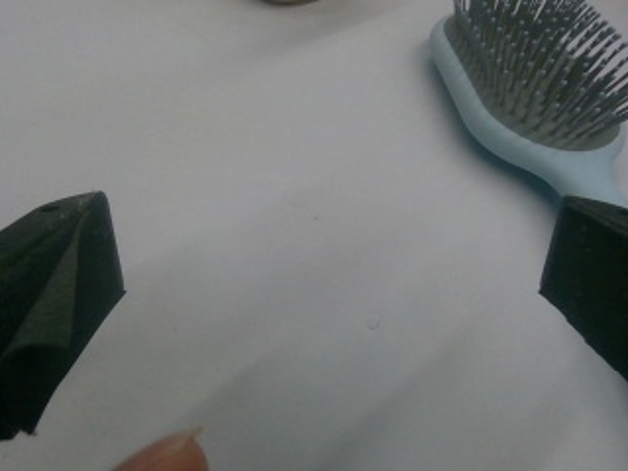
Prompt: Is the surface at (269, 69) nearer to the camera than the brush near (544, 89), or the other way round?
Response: the brush near (544, 89)

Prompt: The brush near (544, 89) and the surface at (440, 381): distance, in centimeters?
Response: approx. 12.9 cm

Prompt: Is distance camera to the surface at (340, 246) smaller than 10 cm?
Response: no

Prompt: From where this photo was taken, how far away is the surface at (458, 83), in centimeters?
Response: approx. 19.1 cm

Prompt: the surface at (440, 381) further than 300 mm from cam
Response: no

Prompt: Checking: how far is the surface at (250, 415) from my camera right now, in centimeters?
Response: approx. 12.0 cm

